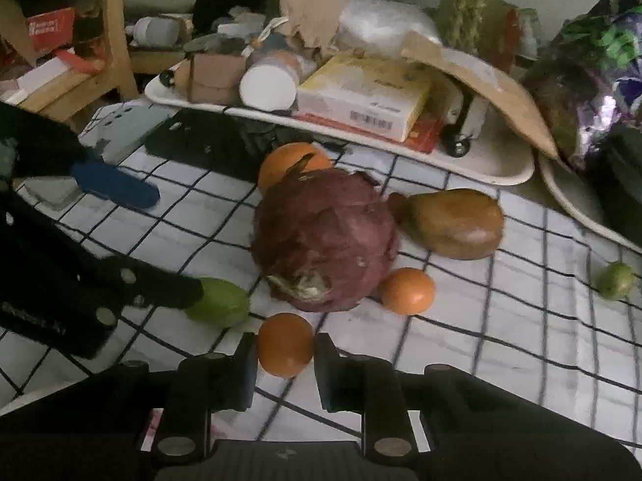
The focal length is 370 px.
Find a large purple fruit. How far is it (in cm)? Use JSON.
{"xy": [325, 237], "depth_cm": 16.4}
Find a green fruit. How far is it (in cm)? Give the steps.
Location: (219, 301)
Edge pixels: (212, 325), (225, 280)
Size in the image = √((225 − 212)² + (325 − 280)²) = 47 px
Actual size ≈ 2.6 cm
Distance = focal length × actual size / size in the image = 370 × 2.6 / 47 = 20.5 cm
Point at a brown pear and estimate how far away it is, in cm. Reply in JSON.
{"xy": [454, 221], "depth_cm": 21.4}
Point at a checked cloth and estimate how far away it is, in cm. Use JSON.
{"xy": [512, 342], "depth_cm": 18.9}
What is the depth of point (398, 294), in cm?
19.7
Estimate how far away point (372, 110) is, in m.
0.303
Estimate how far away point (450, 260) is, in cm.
23.1
